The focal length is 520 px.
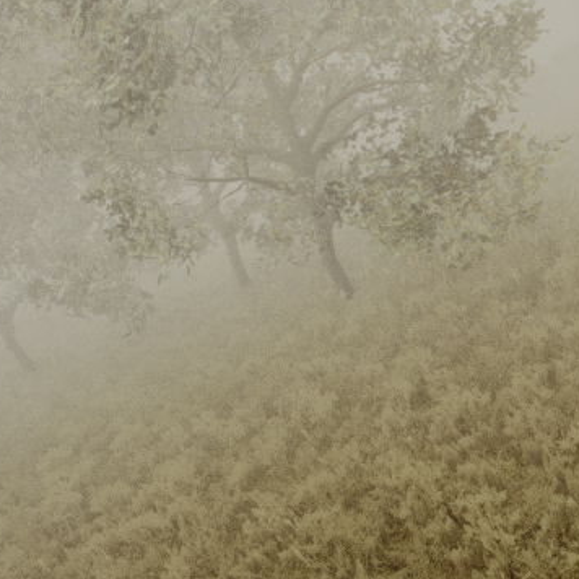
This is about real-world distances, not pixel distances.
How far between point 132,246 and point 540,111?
27.8 meters

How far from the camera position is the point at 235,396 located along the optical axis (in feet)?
32.6

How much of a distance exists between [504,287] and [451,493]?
489 cm

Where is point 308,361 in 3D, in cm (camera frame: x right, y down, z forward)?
(37, 133, 924)

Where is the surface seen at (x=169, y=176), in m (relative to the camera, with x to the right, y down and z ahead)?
(-2.43, -2.29, 12.01)

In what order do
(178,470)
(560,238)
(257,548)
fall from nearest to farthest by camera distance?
(257,548)
(178,470)
(560,238)

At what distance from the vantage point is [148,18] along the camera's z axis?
299 inches

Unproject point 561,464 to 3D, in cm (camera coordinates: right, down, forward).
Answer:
(261, 167, 450)

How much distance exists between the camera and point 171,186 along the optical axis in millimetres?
20600

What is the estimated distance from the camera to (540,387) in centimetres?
569

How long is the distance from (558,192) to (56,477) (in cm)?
1182

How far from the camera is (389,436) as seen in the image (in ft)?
20.3

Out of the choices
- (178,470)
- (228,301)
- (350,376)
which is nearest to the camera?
(178,470)

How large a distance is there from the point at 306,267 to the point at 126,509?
10563mm

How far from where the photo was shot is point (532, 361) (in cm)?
657

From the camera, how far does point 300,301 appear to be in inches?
545

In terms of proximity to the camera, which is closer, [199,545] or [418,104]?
[199,545]

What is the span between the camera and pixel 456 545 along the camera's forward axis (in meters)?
4.50

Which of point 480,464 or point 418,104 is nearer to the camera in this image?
point 480,464

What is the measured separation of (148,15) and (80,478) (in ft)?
23.1

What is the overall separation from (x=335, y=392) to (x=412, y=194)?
4.12 meters

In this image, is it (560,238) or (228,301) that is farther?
(228,301)

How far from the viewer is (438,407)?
5.97m
